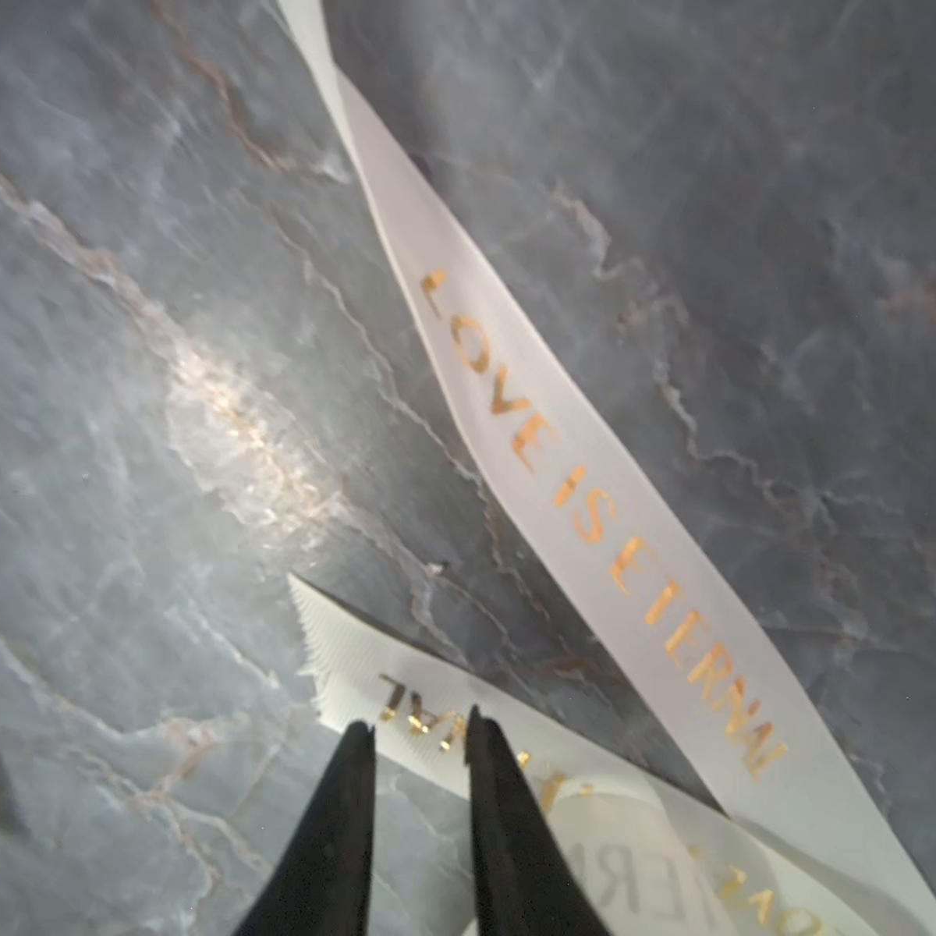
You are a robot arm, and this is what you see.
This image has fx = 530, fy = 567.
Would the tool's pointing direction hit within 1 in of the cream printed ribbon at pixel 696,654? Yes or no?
No.
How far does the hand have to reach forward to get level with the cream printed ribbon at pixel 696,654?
About 0.5 in.
